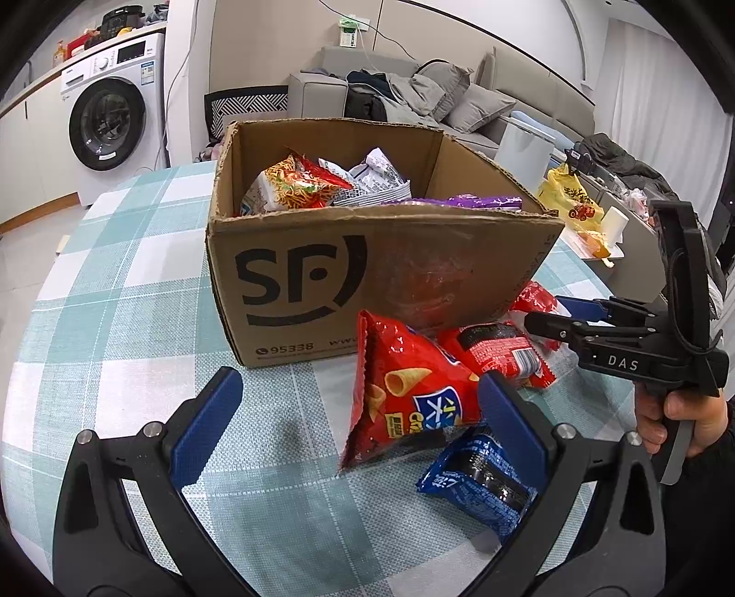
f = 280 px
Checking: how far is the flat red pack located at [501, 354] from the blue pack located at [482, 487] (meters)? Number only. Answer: 0.091
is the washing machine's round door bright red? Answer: No, the door is black.
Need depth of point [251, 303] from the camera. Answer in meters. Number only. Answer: 0.124
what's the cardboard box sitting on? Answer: The cardboard box is on a table covered with a checkered cloth.
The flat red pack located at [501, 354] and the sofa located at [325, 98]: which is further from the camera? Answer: sofa
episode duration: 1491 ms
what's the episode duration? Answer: The episode duration is 1491 ms.
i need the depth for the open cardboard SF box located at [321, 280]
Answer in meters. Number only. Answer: 0.126
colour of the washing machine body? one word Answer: White
